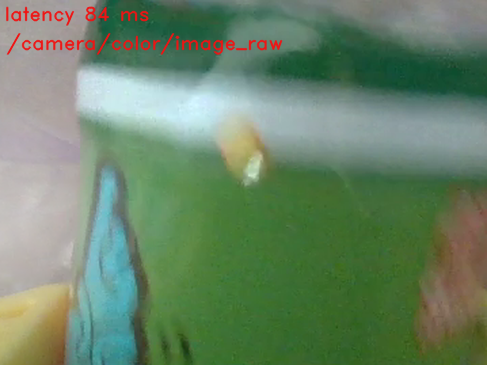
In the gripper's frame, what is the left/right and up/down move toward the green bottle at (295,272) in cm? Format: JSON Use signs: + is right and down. {"right_cm": 0.4, "down_cm": -3.1}
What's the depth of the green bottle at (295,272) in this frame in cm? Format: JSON {"answer_cm": 5.9}
